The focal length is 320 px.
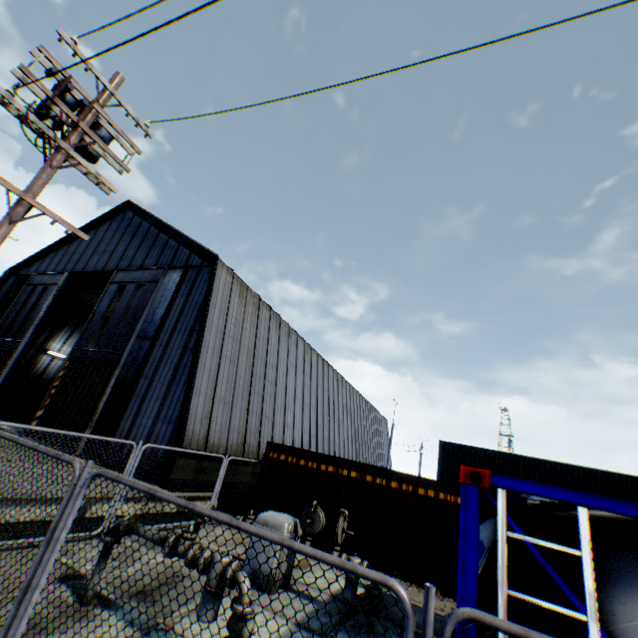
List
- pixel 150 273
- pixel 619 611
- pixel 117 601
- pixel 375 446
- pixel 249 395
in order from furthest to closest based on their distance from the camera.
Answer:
pixel 375 446 → pixel 150 273 → pixel 249 395 → pixel 117 601 → pixel 619 611

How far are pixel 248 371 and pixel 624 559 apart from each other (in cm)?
1711

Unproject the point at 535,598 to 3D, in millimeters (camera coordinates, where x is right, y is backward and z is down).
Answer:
(1466, -2156, 1890)

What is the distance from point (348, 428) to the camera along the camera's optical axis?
112ft

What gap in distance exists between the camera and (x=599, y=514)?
2.45 meters

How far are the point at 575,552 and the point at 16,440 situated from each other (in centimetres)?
627

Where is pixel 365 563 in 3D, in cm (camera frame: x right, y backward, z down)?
(97, -670, 514)

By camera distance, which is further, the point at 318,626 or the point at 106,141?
the point at 106,141

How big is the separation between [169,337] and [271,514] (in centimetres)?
1152

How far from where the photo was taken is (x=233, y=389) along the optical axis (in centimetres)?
1656

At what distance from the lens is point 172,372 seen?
15180 mm

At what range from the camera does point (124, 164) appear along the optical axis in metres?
7.61

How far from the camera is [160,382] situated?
15.2 meters

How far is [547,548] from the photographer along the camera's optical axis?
7.89ft

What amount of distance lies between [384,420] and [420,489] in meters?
45.5

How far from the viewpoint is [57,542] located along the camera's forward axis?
11.0 feet

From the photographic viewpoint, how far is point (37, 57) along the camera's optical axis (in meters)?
6.25

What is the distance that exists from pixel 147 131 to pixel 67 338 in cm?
3221

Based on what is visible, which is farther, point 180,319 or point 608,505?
point 180,319

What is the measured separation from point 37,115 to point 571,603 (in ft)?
35.1

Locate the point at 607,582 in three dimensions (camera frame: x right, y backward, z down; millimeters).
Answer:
(1968, -2176, 1798)

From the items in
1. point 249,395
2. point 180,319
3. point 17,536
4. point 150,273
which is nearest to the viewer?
point 17,536

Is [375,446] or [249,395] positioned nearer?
[249,395]
